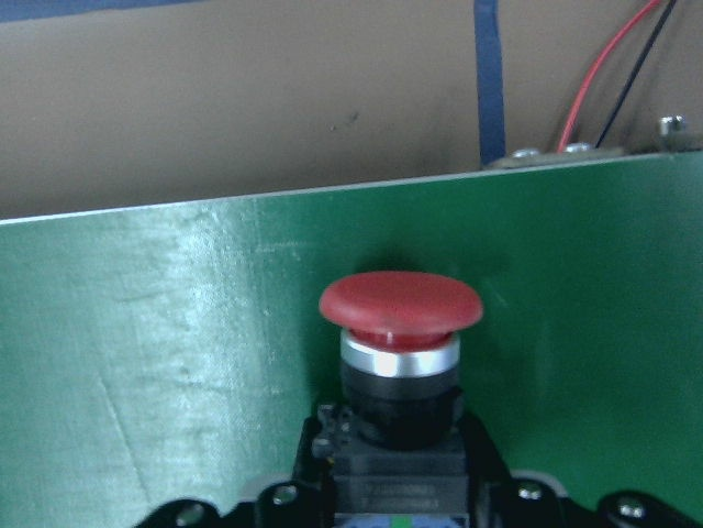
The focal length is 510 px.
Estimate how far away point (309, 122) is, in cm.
22.8
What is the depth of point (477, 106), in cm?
22.4
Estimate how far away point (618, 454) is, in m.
0.165
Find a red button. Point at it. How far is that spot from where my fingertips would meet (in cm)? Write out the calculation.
Where the fingertips would meet: pixel (391, 448), depth ≈ 16.0 cm
Red button: pixel (393, 310), depth ≈ 12.9 cm
Ahead = object depth - fingertip depth = 12.9 - 16.0 = -3.1 cm
Right of the fingertips ≈ -0.2 cm
Down from the fingertips ≈ -4.6 cm
Straight-line distance = sqrt(ahead^2 + right^2 + down^2) = sqrt((-3.1)^2 + (-0.2)^2 + (-4.6)^2) = 5.6 cm
